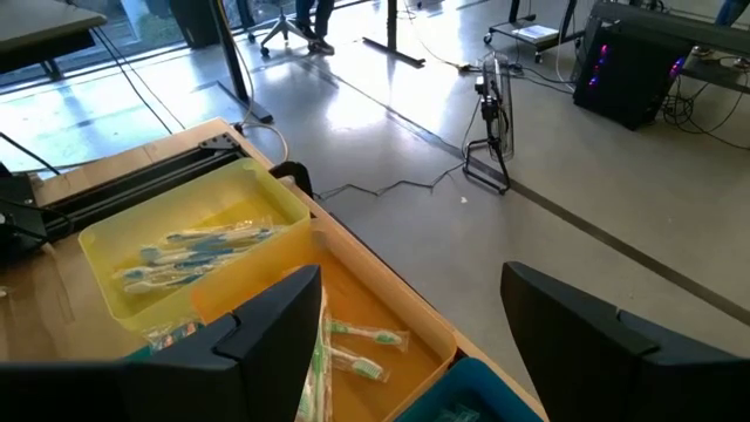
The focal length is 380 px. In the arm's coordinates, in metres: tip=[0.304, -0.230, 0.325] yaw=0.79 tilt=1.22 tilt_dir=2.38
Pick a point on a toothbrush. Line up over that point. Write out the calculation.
Toothbrush: at (363, 367)
Spot straight below the gripper: below the picture
Offset right in the picture ≈ -0.044 m
Offset up in the picture ≈ 0.131 m
Picture right, in the arm's axes = (cos(yaw), sin(yaw)) = (cos(0.79), sin(0.79)) = (0.704, 0.710)
Picture up, in the arm's axes = (-sin(yaw), cos(yaw)) = (-0.710, 0.704)
Move = offset right · picture right + offset up · picture up = -0.044 · (0.704, 0.710) + 0.131 · (-0.710, 0.704) = (-0.124, 0.061) m
Goal = tip + move = (0.304, -0.230) + (-0.124, 0.061) = (0.180, -0.169) m
Length of the move = √((-0.124)² + 0.061²) = 0.138 m
Already lined up (within 0.02 m)? 0.138 ≥ 0.02, so no
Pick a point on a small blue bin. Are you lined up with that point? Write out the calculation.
Small blue bin: at (470, 387)
Spot straight below the gripper: below the picture
Offset right in the picture ≈ 0.063 m
Offset up in the picture ≈ 0.099 m
Picture right, in the arm's axes = (cos(yaw), sin(yaw)) = (cos(0.79), sin(0.79)) = (0.704, 0.710)
Picture up, in the arm's axes = (-sin(yaw), cos(yaw)) = (-0.710, 0.704)
Move = offset right · picture right + offset up · picture up = 0.063 · (0.704, 0.710) + 0.099 · (-0.710, 0.704) = (-0.026, 0.114) m
Goal = tip + move = (0.304, -0.230) + (-0.026, 0.114) = (0.278, -0.116) m
Length of the move = √((-0.026)² + 0.114²) = 0.117 m
Lined up (within 0.02 m)? 0.117 ≥ 0.02, so no
